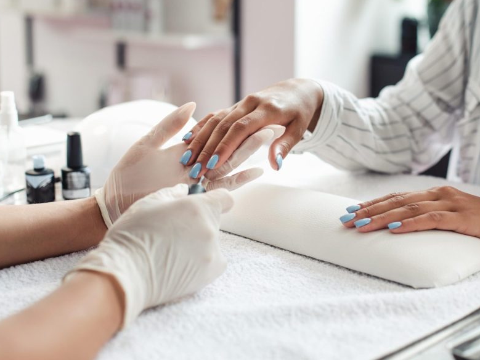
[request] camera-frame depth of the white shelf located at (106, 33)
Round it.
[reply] 9 feet
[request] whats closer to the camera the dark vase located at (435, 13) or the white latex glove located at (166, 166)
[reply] the white latex glove
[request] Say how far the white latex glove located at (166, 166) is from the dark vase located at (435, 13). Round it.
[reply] 5 feet
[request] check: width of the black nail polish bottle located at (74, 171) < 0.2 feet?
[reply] yes
